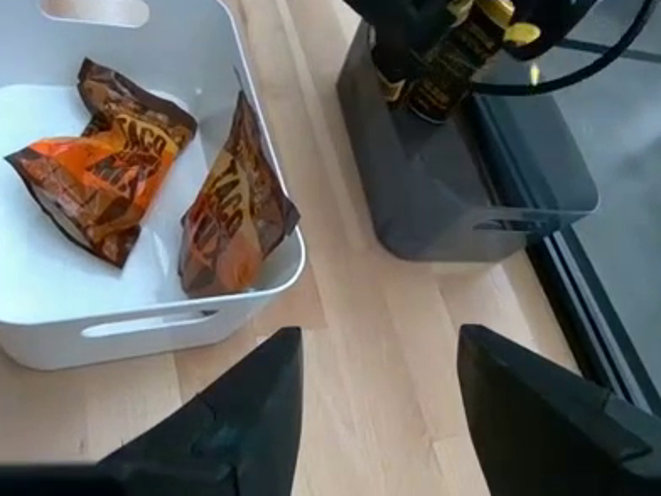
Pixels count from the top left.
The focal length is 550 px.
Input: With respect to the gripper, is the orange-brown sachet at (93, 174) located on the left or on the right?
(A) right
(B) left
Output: (B)
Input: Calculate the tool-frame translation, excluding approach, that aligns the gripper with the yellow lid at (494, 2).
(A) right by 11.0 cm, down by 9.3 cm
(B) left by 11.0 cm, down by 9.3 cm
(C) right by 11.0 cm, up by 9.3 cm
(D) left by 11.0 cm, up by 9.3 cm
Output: (C)
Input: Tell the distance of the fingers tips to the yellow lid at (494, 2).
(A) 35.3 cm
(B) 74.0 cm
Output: (A)
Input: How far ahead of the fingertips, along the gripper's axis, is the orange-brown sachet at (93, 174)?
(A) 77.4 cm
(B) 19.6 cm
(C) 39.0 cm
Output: (B)
